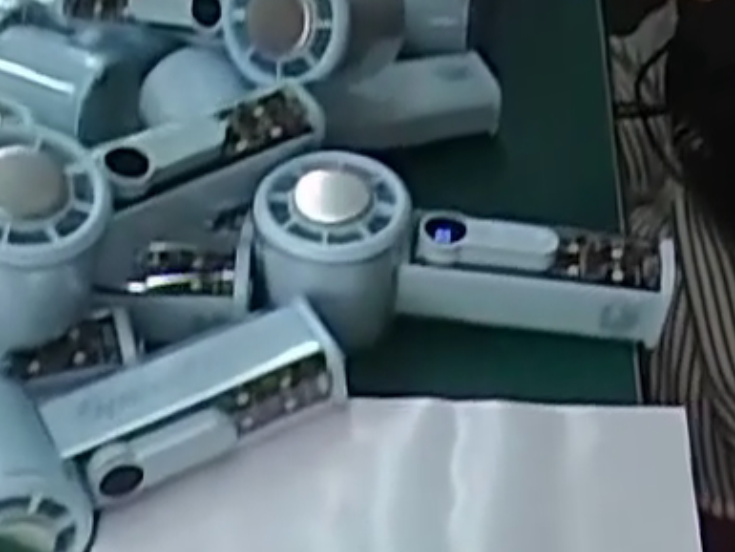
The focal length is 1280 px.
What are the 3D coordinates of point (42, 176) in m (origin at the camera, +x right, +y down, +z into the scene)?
(-0.108, -0.033, 0.423)

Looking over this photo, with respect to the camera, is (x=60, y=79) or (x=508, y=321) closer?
(x=508, y=321)

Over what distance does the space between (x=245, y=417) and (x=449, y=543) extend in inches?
3.24

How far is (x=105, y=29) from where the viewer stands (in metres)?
0.570

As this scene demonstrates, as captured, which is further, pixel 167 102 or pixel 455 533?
pixel 167 102

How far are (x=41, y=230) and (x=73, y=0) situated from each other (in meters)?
0.202

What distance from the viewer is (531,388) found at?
49.7 cm

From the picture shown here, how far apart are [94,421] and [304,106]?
0.503 ft

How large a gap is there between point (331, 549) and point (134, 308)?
0.117 meters

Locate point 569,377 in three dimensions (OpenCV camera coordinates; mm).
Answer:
(78, 39, 497)

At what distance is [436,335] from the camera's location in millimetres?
488

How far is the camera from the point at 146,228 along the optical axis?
0.470 metres

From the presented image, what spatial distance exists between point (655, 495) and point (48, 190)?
0.227 meters

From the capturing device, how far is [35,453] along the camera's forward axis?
0.398m

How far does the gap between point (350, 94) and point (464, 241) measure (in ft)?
0.350

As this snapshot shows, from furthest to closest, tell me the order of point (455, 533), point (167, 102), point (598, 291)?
point (167, 102), point (598, 291), point (455, 533)

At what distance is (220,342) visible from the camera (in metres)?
0.442

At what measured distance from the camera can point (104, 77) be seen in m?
0.549

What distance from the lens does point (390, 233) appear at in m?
0.462

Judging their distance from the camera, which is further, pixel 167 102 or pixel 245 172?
pixel 167 102

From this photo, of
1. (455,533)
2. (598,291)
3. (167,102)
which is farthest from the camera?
(167,102)

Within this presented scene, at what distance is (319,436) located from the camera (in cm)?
45.2

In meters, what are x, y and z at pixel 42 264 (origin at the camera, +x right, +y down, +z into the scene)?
(-0.103, -0.004, 0.403)
